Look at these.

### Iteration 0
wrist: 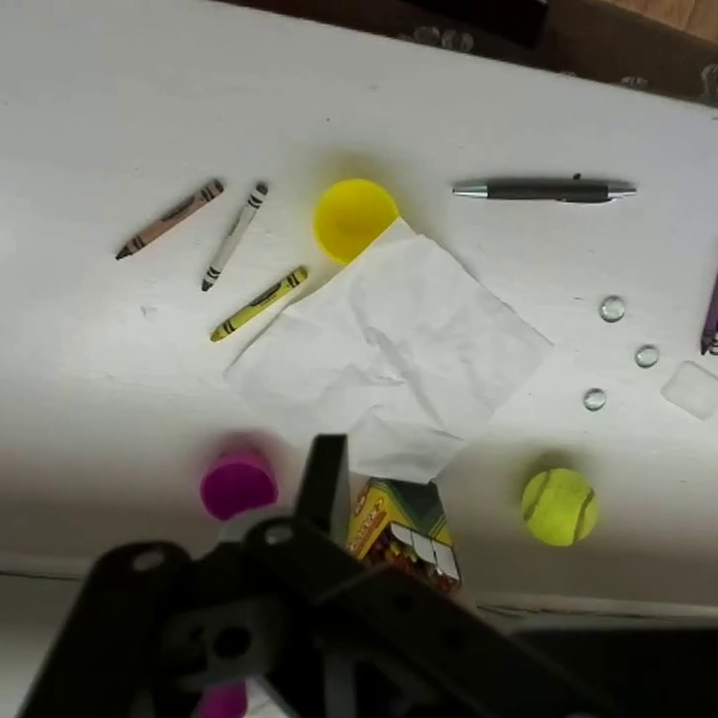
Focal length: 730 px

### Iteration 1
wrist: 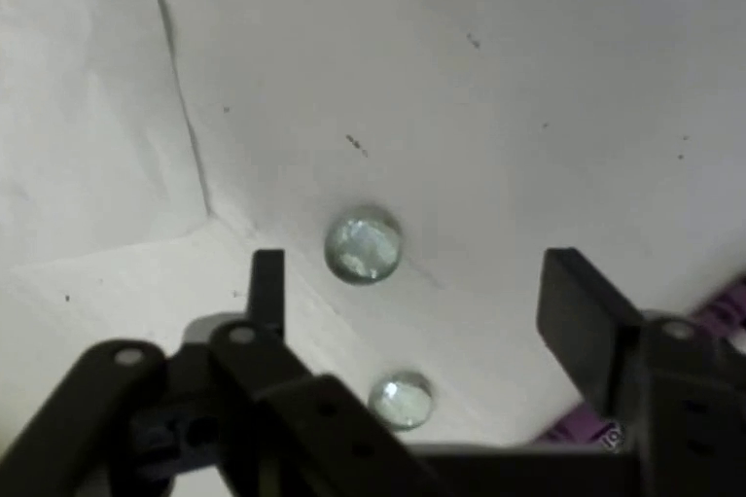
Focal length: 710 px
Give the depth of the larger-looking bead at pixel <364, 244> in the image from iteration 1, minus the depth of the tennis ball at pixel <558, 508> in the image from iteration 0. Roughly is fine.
-0.42 meters.
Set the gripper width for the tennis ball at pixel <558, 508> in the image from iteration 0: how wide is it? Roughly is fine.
0.07 meters.
